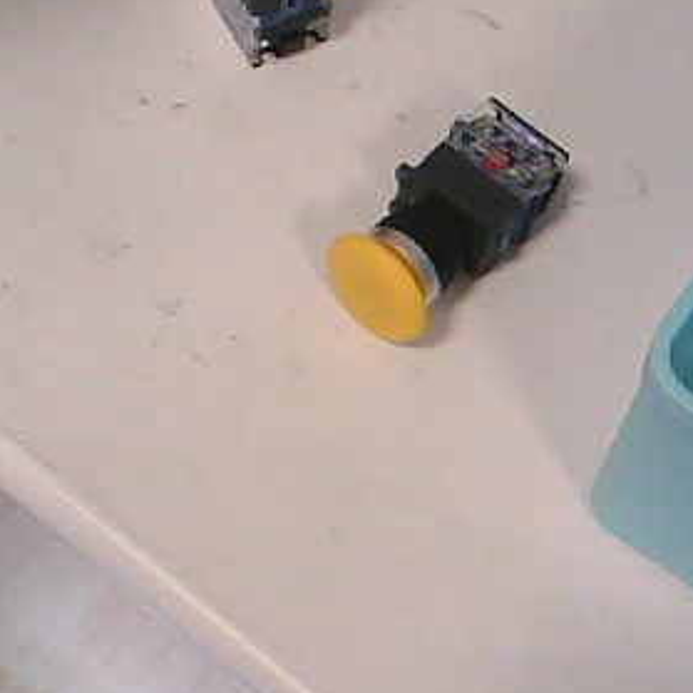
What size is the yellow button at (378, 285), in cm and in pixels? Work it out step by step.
True size ≈ 3.7 cm
Edges: (336, 243), (424, 331)
Size in pixels = √((424 − 336)² + (331 − 243)²) = 124 px
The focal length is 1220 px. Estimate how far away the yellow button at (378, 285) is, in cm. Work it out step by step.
Depth = focal length × true size / size in pixels = 1220 × 3.7 / 124 = 36.4 cm
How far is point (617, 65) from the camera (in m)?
0.43
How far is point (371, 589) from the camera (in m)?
0.37
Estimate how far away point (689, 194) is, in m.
0.42
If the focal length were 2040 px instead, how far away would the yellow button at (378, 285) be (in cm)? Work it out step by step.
Depth = focal length × true size / size in pixels = 2040 × 3.7 / 124 = 60.9 cm
